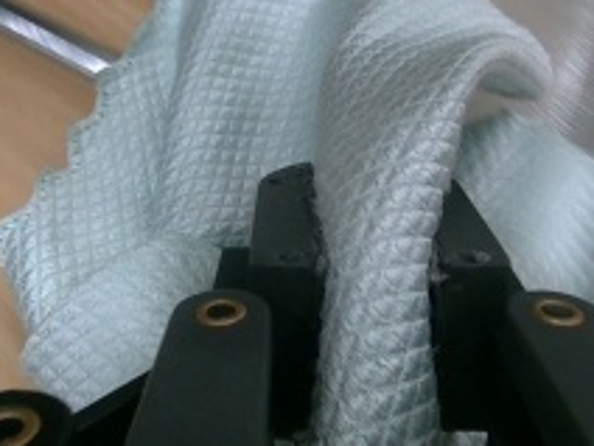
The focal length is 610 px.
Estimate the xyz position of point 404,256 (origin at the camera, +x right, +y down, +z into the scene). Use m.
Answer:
(0.014, 0.004, 0.080)

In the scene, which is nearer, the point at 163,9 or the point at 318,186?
the point at 318,186

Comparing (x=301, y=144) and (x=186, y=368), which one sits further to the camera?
(x=301, y=144)

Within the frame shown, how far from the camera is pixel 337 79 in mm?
96

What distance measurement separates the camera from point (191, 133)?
10.9cm

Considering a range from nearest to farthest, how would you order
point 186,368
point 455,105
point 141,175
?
point 186,368
point 455,105
point 141,175

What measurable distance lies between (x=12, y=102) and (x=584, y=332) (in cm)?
12.1

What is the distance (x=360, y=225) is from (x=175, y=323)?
0.03 metres

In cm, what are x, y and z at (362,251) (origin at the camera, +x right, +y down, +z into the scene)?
(0.9, 0.4, 8.1)

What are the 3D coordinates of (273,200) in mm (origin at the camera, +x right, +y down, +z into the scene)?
(-4, -4, 93)

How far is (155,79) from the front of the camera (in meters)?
0.12

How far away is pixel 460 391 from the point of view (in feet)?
0.26

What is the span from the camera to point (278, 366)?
81 mm

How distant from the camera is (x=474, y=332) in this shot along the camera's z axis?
0.255ft

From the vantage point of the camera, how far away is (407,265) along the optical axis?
0.262ft

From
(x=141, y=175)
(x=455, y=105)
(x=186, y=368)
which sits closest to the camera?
(x=186, y=368)

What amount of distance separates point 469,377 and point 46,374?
0.06m

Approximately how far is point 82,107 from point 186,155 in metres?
0.03

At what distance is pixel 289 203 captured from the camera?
3.65 inches

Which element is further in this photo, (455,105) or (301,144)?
(301,144)

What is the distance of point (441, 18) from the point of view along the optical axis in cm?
10.0

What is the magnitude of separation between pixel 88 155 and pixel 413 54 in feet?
0.19

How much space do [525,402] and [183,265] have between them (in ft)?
0.17
